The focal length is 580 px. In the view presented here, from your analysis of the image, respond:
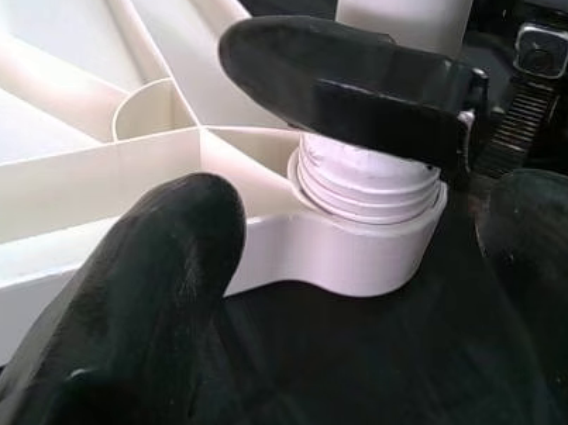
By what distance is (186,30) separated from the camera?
189 mm

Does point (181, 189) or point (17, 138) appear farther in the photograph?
point (17, 138)

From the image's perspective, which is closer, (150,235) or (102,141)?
(150,235)

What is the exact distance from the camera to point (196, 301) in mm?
75

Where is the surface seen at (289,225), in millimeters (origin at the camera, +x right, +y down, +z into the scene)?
(1, 3, 114)

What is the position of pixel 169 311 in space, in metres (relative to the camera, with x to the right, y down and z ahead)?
(-0.013, 0.011, 0.066)

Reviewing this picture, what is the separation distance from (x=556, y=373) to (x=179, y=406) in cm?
4.7

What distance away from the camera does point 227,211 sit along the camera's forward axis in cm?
9.1

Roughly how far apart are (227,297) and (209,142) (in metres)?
0.033

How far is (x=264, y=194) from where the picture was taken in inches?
4.82

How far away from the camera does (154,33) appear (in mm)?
187

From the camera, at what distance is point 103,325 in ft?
0.195

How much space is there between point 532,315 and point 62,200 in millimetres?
90

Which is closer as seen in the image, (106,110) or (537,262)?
(537,262)

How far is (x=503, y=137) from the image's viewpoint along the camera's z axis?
0.108m

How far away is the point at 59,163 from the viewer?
0.368ft

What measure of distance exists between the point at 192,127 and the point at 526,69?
7.0 centimetres

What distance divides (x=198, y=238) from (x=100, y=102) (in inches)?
2.96

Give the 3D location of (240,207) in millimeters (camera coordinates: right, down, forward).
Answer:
(-8, -1, 100)

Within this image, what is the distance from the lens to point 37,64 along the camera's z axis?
144 mm

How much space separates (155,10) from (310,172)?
0.383 ft
